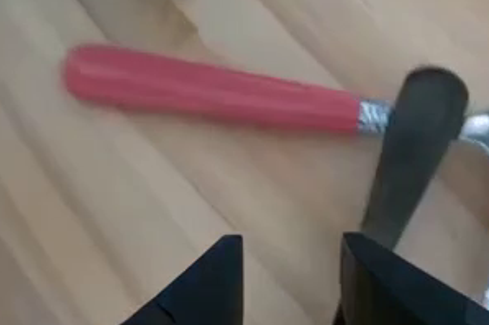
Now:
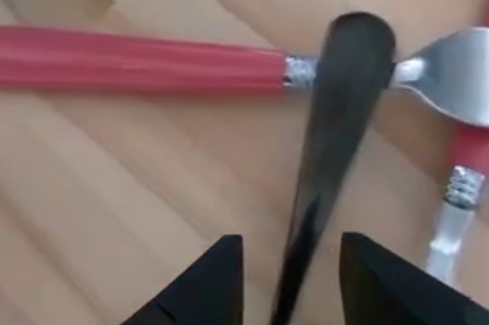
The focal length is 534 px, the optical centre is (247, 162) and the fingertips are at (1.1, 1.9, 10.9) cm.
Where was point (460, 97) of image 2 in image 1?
out of view
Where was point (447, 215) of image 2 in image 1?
out of view
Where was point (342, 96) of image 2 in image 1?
[411, 143]
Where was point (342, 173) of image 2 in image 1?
[407, 216]
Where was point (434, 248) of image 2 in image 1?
[488, 297]
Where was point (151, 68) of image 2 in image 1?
[231, 98]
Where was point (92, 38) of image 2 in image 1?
[176, 64]
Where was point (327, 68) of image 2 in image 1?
[399, 115]
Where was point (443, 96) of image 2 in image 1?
out of view
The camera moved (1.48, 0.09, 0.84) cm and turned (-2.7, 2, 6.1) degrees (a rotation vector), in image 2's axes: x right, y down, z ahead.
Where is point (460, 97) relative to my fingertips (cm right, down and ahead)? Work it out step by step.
Same point in image 1: out of view, so can't triangulate
Estimated depth ≈ 13.8 cm
Right of the camera = (x - centre x) * depth / focal length = (460 - 247) * 13.8 / 534 = 5.5 cm
Down from the camera = (y - centre y) * depth / focal length = (97 - 162) * 13.8 / 534 = -1.7 cm
Offset = (right, down, depth) - fingertips = (5.5, -1.7, 13.8) - (1.1, 1.9, 10.9) = (4.4, -3.6, 2.9) cm
If I closed now, would that point be between the fingertips? no
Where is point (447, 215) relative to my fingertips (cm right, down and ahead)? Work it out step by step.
Same point in image 1: out of view, so can't triangulate
Estimated depth ≈ 14.0 cm
Right of the camera = (x - centre x) * depth / focal length = (447 - 247) * 14.0 / 534 = 5.2 cm
Down from the camera = (y - centre y) * depth / focal length = (215 - 162) * 14.0 / 534 = 1.4 cm
Offset = (right, down, depth) - fingertips = (5.2, 1.4, 14.0) - (1.1, 1.9, 10.9) = (4.1, -0.5, 3.1) cm
If I closed now, would that point be between the fingertips? no
